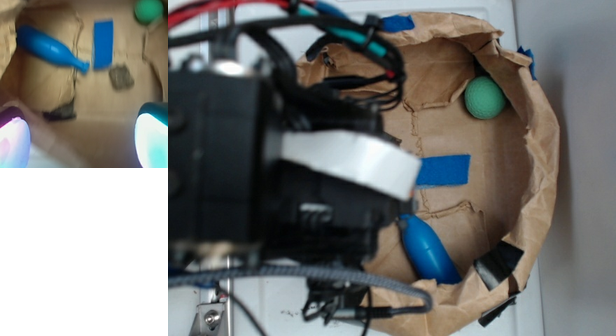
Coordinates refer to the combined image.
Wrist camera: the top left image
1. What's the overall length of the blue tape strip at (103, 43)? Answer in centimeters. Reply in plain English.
Somewhere around 7.1 centimetres.
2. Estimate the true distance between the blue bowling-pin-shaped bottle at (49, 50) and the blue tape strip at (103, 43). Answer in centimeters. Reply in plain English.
7.5 centimetres or so.
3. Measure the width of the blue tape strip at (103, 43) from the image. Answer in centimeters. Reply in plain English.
It measures about 2.9 centimetres.
